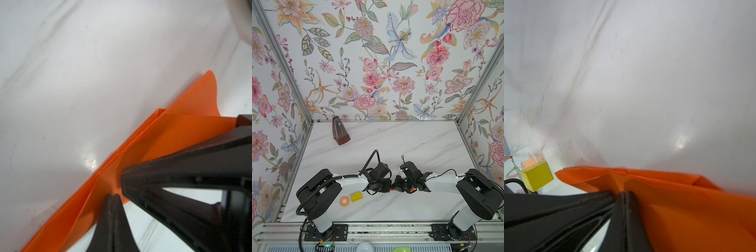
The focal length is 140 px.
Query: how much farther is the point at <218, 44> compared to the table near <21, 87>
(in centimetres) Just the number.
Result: 7.5
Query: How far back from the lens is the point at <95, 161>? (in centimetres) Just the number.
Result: 8.8
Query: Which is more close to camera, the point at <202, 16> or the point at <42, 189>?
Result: point at <42, 189>
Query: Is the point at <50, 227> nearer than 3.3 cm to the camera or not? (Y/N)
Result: N
